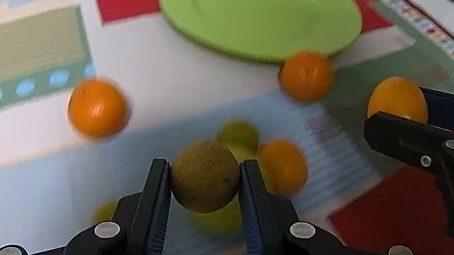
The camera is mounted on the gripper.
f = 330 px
> Which is the more distant of the green plate at (x=256, y=8) and the orange fruit at (x=99, y=109)?
1: the green plate
2: the orange fruit
1
> how wide would u say the orange fruit at (x=99, y=109) is
1: 7.8 cm
2: 4.1 cm
2
